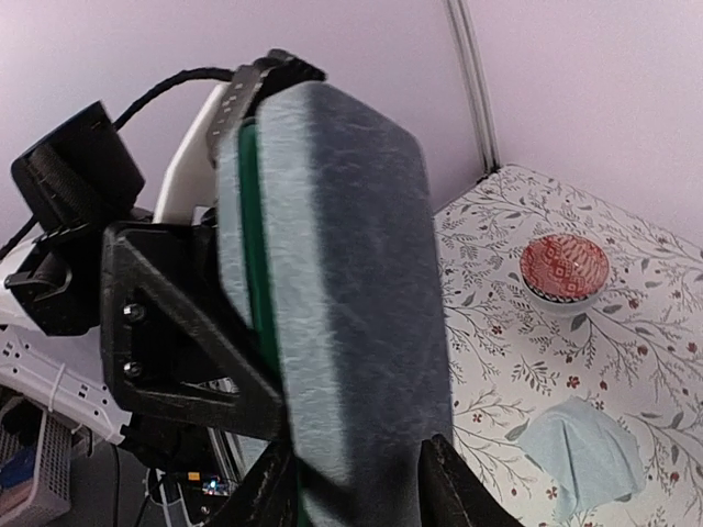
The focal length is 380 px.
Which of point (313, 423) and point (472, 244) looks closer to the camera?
point (313, 423)

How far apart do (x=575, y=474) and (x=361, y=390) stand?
0.371m

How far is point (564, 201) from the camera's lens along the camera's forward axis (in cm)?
59.5

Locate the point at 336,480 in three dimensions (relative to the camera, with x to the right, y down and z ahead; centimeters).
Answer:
(-0.4, 5.2, 7.8)

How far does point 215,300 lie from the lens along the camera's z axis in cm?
10.3

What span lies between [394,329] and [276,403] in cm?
3.7

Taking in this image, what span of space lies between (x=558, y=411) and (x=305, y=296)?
402mm

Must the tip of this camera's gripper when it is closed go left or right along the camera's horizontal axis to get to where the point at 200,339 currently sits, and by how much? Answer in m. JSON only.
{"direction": "left", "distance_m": 0.044}

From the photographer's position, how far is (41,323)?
202 millimetres

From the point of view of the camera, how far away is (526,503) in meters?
0.304

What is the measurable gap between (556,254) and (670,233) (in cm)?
23.6

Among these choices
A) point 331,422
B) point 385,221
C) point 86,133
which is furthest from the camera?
point 86,133

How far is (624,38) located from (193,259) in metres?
0.571

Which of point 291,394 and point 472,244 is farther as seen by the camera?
point 472,244

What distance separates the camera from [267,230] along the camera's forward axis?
8.8 centimetres

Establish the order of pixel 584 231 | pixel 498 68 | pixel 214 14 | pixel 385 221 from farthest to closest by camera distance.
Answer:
pixel 498 68
pixel 584 231
pixel 214 14
pixel 385 221

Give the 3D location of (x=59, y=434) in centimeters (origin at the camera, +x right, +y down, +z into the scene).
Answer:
(-58.0, 34.1, 52.7)

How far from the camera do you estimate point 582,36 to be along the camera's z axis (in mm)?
410

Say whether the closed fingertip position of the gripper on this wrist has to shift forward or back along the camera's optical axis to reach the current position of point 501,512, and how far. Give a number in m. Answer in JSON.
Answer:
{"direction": "back", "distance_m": 0.037}

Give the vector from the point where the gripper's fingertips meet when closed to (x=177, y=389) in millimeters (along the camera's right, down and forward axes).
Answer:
(-58, -11, 13)

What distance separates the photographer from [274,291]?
0.086 meters

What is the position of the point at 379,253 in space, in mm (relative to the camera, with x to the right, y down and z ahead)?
(7, -2, 99)

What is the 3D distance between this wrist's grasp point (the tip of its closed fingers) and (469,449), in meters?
0.347

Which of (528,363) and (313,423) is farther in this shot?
(528,363)

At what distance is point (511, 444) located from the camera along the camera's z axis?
0.358 metres

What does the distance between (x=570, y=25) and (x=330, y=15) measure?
0.367 meters

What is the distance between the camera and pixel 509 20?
1.647 feet
